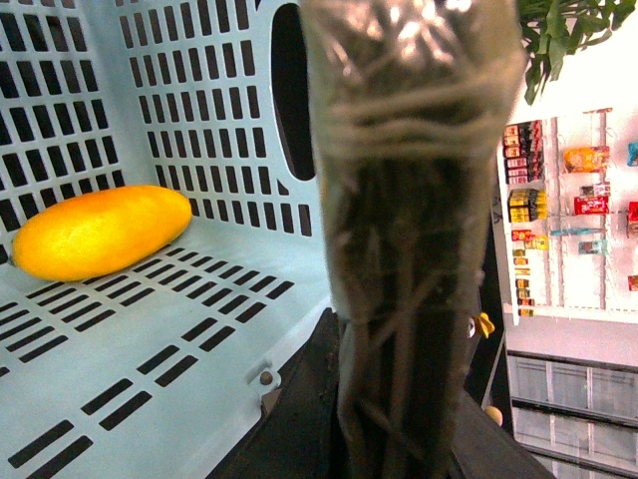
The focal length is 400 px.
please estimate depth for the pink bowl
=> I can't answer that: there isn't a pink bowl in the photo.
